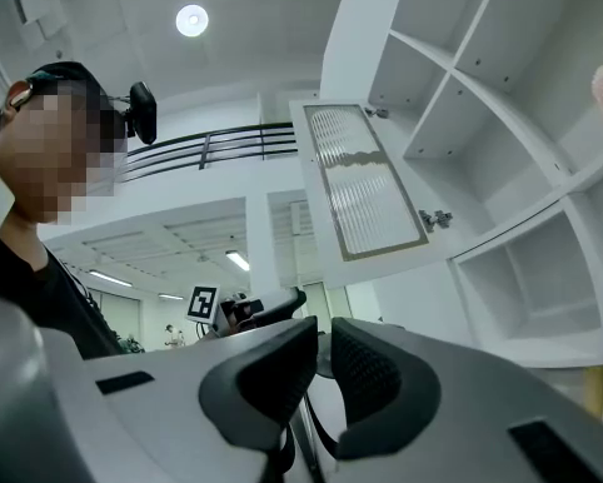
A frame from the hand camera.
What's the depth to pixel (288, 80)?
Approximately 9.5ft

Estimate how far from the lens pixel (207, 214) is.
Approximately 6.9ft

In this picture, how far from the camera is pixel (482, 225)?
Approximately 1.3ft

